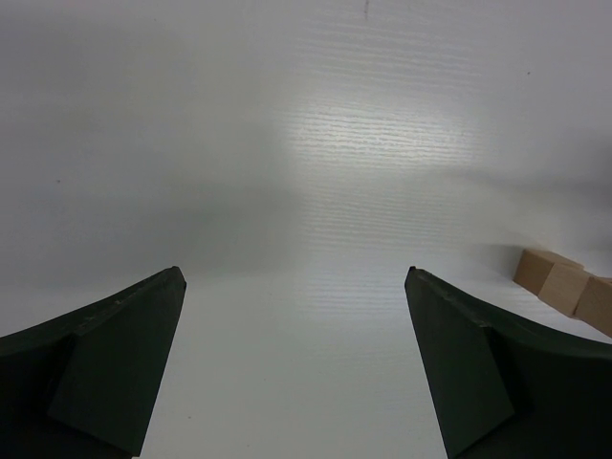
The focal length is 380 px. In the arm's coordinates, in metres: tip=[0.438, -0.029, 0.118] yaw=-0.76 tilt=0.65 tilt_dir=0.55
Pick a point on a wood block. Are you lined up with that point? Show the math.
Wood block: at (564, 286)
Going straight down, the gripper lands at: (268, 220)
Error right in the picture ≈ 0.200 m
Error up in the picture ≈ -0.049 m
Picture right, in the arm's axes = (cos(yaw), sin(yaw)) = (cos(-0.76), sin(-0.76)) = (0.725, -0.689)
Picture up, in the arm's axes = (-sin(yaw), cos(yaw)) = (0.689, 0.725)
Move = error right × picture right + error up × picture up = 0.200 × (0.725, -0.689) + (-0.049) × (0.689, 0.725) = (0.111, -0.173) m
Goal = tip + move = (0.438, -0.029) + (0.111, -0.173) = (0.549, -0.202) m
Distance to move = √(0.111² + (-0.173)²) = 0.206 m
Lined up (within 0.02 m)? 0.206 ≥ 0.02, so no
